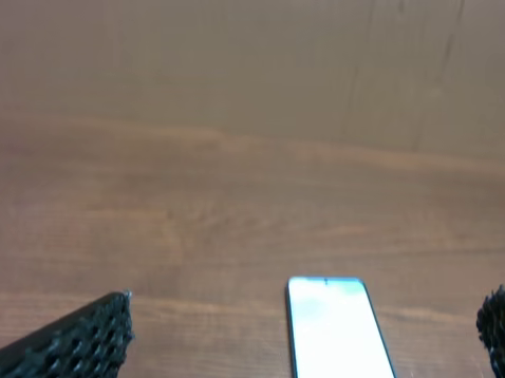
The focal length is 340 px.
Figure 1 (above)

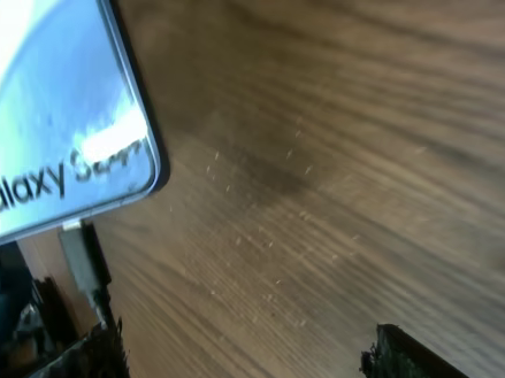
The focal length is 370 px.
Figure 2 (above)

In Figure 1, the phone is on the right.
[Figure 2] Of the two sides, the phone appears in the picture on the left.
